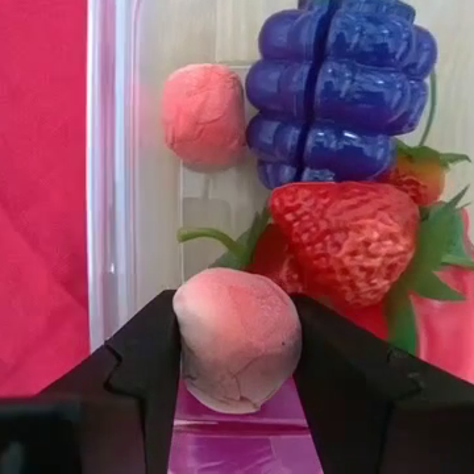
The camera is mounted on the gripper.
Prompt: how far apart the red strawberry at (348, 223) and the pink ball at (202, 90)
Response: About 5.6 centimeters.

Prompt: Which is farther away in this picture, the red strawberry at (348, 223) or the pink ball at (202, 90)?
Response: The pink ball.

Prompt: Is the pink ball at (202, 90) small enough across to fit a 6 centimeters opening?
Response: Yes.

